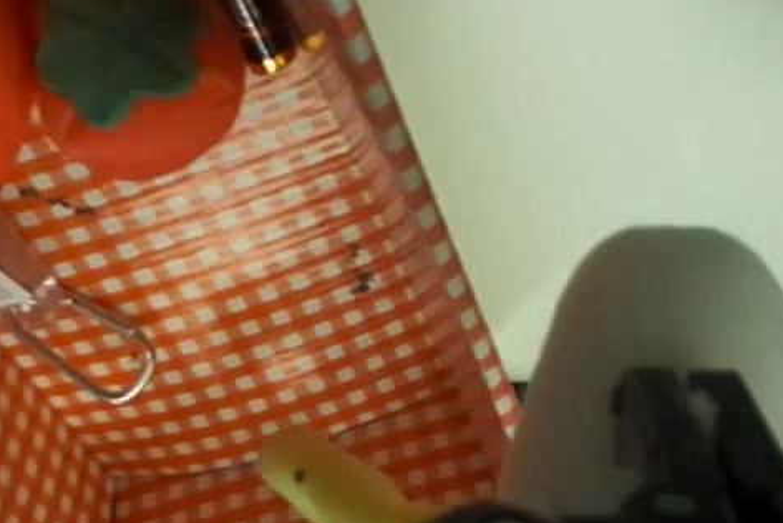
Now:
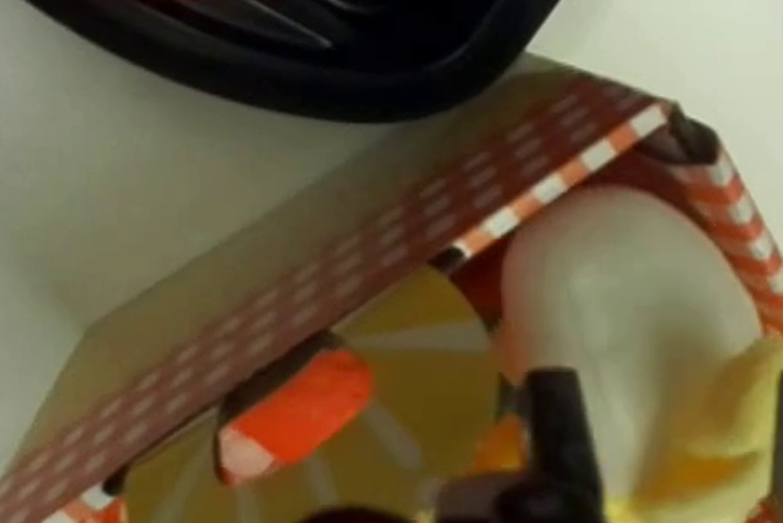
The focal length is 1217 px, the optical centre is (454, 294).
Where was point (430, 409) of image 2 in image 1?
out of view
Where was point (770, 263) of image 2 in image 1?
[344, 23]
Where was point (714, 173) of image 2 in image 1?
out of view
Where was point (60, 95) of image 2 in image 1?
out of view
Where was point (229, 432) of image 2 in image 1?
out of view
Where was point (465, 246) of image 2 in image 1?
out of view
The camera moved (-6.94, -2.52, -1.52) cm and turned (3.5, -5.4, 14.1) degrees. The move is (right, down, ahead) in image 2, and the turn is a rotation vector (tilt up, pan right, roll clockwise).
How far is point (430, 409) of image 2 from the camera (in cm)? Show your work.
Same point in image 1: out of view, so can't triangulate
Depth by eye ~ 20.8 cm
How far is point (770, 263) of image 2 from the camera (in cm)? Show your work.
Same point in image 1: (344, 23)
Lens distortion: small
With the camera's turn undone = (344, 23) rotated by (-3.5, 5.4, -14.1) degrees = (406, 121)
Disparity in x = 406 - 770 = -364 px
Pixels from centre = 406 - 454 = -48 px
Depth = (focal length * move right - pixels from centre * move ahead) / disparity = (1217 * (-6.94) - (-48) * (-1.52)) / (-364) = (-8445.98 - 72.96) / (-364) = -8518.94 / (-364) = 23.4 cm
